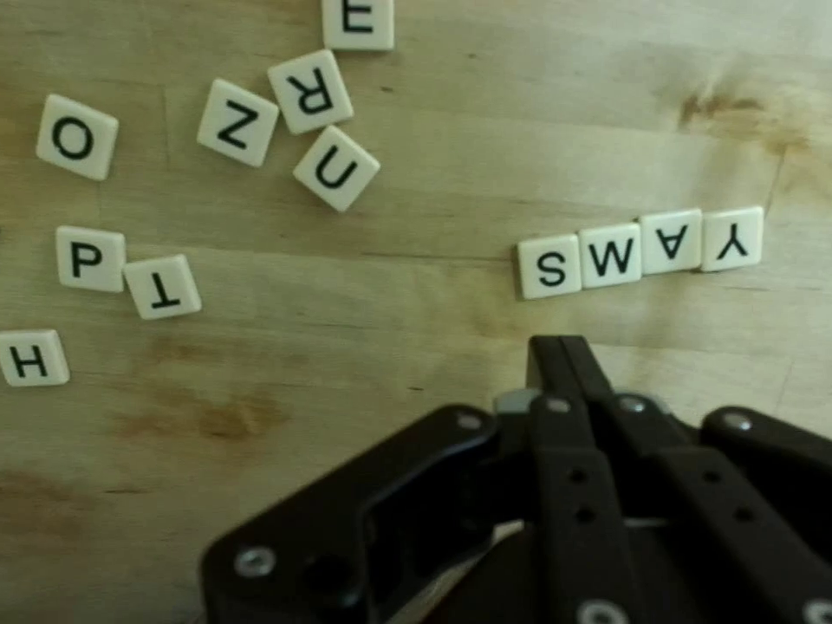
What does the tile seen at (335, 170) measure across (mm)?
18 mm.
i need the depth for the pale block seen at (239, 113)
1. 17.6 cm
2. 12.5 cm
1
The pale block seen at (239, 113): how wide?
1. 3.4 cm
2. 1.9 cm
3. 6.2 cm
2
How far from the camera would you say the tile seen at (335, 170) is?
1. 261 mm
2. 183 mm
2
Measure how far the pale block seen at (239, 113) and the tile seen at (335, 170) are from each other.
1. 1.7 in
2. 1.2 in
2
